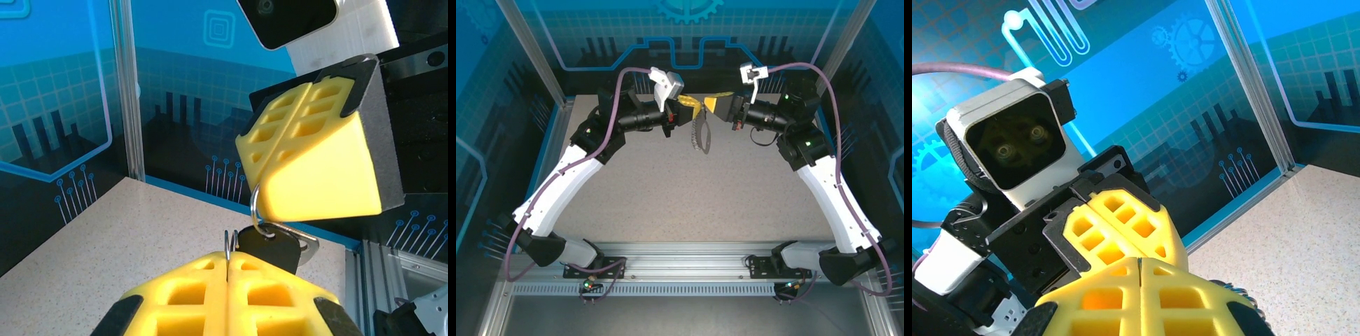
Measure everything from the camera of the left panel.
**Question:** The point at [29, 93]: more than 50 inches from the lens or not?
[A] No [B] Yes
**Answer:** A

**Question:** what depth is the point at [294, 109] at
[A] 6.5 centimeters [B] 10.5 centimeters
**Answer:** B

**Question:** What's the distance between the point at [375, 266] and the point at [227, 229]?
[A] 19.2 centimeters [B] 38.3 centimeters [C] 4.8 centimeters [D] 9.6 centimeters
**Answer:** B

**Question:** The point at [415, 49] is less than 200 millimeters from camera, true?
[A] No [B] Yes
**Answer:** B

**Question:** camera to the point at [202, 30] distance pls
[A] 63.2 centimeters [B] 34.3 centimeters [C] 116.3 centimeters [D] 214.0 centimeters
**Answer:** A

